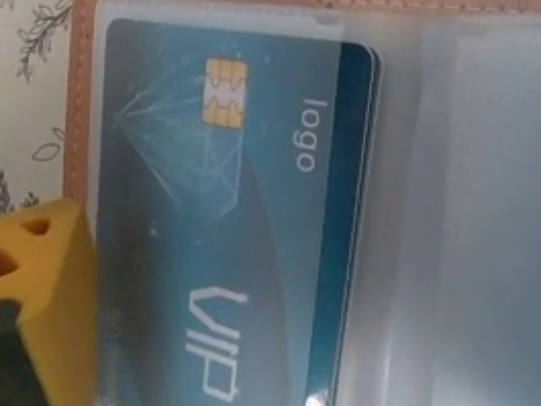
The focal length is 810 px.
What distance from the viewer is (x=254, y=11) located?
0.138 metres

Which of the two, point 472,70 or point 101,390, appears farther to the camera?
point 101,390

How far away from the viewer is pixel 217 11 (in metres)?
0.141

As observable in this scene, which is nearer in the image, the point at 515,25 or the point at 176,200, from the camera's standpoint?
the point at 515,25

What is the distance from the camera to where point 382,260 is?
0.134 meters

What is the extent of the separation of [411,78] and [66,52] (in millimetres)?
80

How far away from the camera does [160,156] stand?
146mm

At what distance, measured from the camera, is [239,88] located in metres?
0.135

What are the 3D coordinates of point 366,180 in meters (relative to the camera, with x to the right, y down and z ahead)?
(0.016, -0.004, 0.131)

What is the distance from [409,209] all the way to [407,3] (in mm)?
33

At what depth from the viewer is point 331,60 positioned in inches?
4.93

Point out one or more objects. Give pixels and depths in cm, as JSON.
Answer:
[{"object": "open card holder", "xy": [503, 237], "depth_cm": 12.1}, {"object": "teal card", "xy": [227, 256], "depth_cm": 14.0}]

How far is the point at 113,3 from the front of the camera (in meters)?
0.155

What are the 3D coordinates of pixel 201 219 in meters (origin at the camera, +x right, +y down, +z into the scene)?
(-0.012, 0.003, 0.142)

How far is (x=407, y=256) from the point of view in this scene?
5.16 inches
